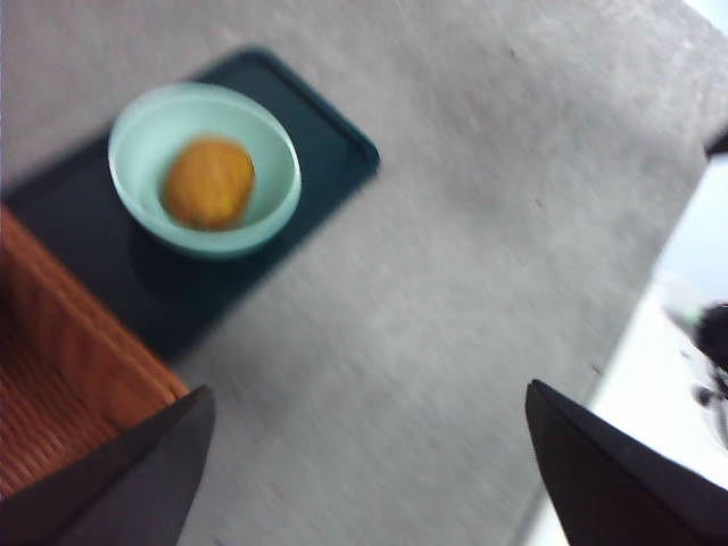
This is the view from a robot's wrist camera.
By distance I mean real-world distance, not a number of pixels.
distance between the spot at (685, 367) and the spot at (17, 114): 0.587 m.
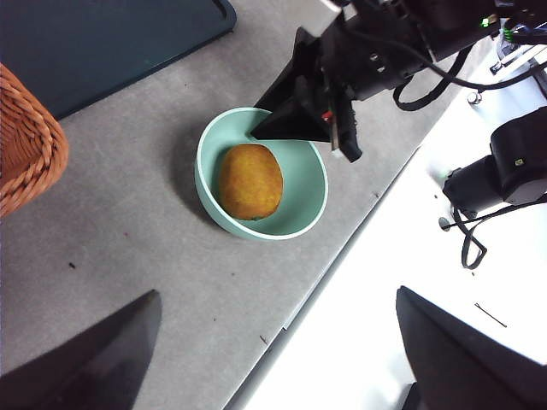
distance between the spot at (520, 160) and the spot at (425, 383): 0.368 m.
